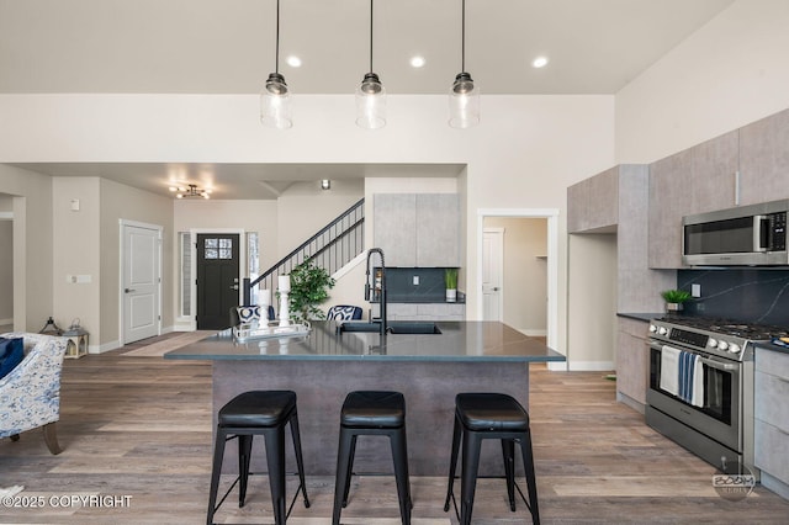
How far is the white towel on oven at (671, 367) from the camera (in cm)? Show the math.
Edges: (671, 346), (669, 393)
Real size: about 35.3 cm
Apparent size = sqrt((671 - 669)^2 + (393 - 346)^2) = 47 px
Focal length: about 370 px
Distance = focal length * real size / apparent size = 370 * 35.3 / 47 = 277.9 cm
